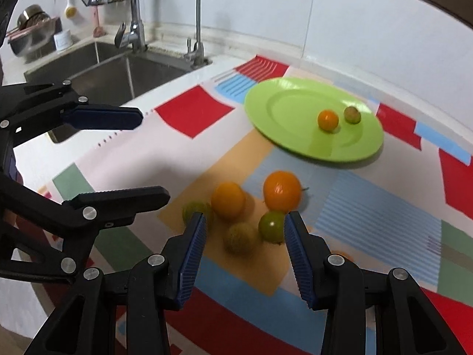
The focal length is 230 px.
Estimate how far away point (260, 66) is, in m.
0.454
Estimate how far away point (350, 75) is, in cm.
39.8
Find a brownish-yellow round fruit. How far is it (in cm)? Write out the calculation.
Position in the image: (241, 239)
Edges: (224, 239), (259, 239)
Apparent size = 259 - 224 = 35 px
Actual size ≈ 2.8 cm
Depth = focal length · actual size / apparent size = 230 · 2.8 / 35 = 18.4 cm
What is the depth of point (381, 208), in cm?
22.0
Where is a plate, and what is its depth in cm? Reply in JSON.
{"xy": [283, 108], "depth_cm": 34.2}
